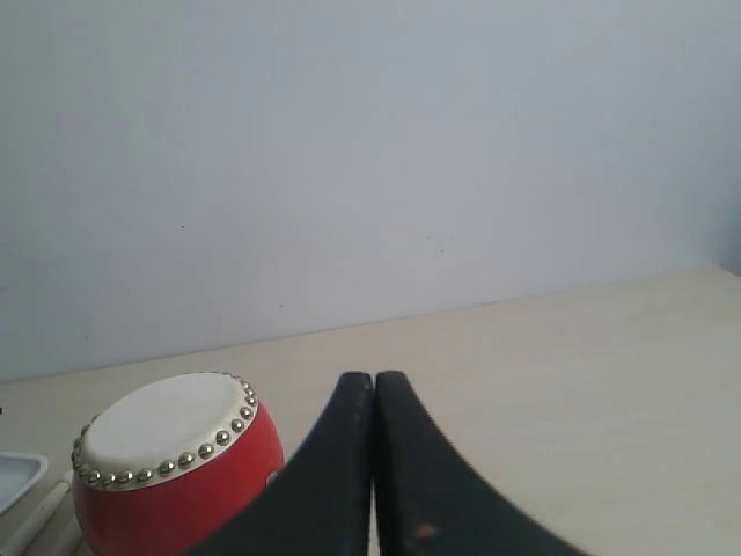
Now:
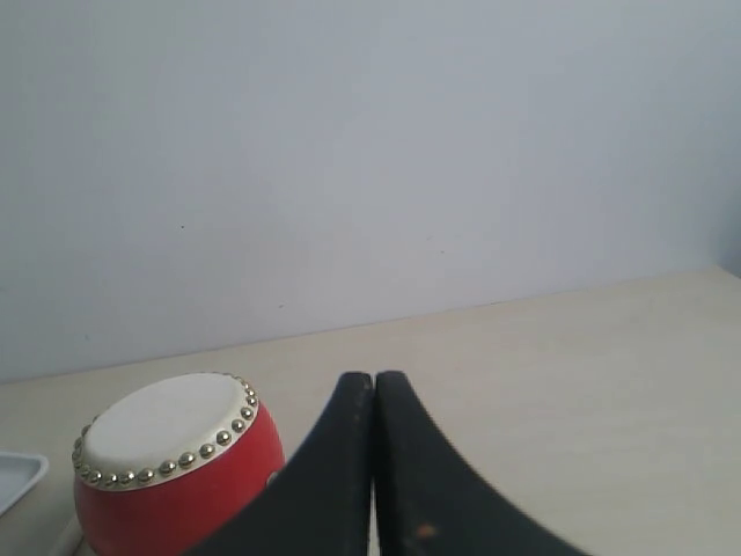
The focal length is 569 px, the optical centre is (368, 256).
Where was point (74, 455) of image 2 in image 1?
[74, 455]
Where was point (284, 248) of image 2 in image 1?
[284, 248]
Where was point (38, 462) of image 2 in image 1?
[38, 462]
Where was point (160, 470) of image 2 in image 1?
[159, 470]
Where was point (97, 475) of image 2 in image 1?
[96, 475]
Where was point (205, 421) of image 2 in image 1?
[204, 420]
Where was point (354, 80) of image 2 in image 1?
[354, 79]
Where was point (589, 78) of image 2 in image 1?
[590, 77]
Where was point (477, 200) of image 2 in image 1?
[477, 200]
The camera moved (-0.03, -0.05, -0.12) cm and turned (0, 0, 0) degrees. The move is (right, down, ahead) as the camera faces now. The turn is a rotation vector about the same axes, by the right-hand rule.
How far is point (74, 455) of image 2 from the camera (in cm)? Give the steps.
Same point in image 1: (74, 455)
Lens distortion: small
With the camera's turn undone = (74, 455) rotated by (0, 0, 0) degrees = (74, 455)
Disparity in x = 74 - 74 = 0 px, too small to triangulate
Depth: about 36.7 cm
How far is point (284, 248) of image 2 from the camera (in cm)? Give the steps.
Same point in image 1: (284, 248)
Lens distortion: small
With the camera's turn undone = (284, 248) rotated by (0, 0, 0) degrees = (284, 248)
Disparity in x = 284 - 284 = 0 px, too small to triangulate
Depth: about 66.3 cm
